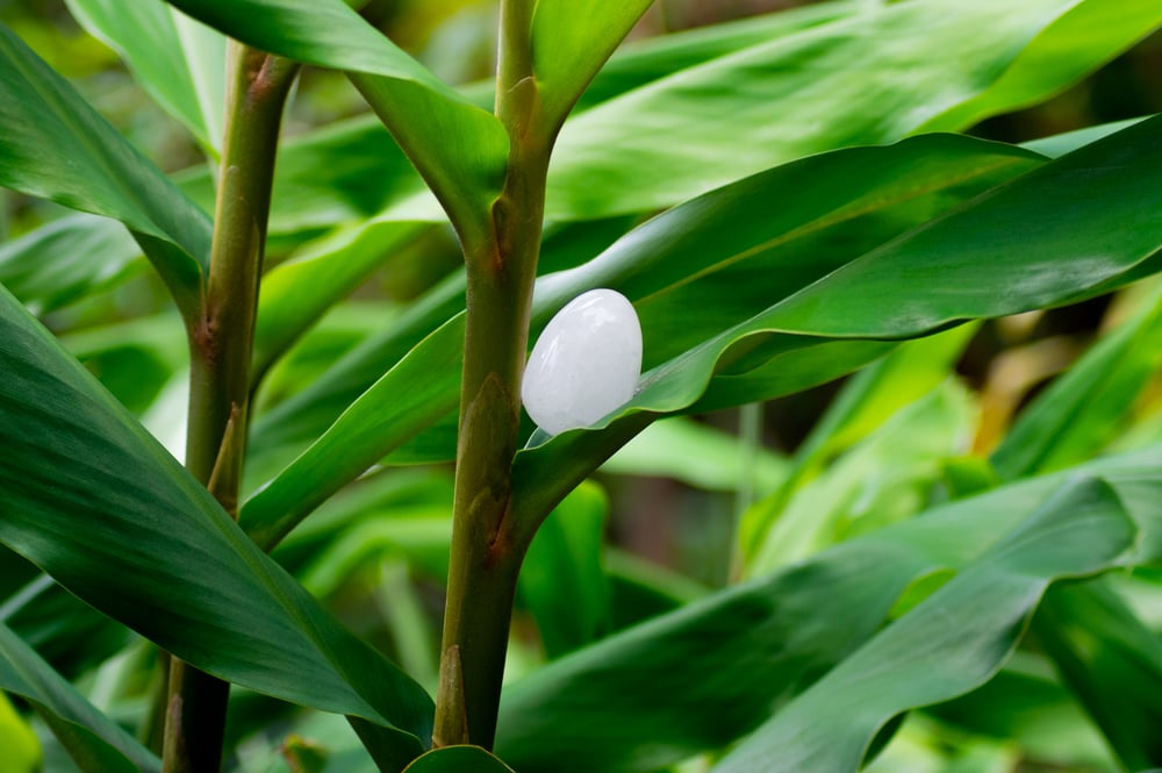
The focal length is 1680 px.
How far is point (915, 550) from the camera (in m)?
0.621
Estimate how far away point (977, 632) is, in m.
0.491
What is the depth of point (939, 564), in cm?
60.7
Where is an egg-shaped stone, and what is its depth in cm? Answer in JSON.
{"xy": [583, 363], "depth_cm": 45.6}
